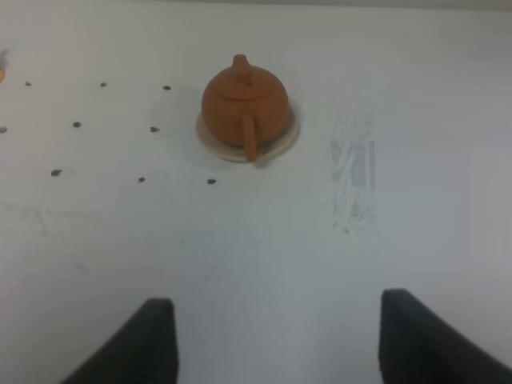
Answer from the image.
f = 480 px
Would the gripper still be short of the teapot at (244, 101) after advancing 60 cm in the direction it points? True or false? False.
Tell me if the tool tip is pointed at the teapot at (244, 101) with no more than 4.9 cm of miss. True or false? True.
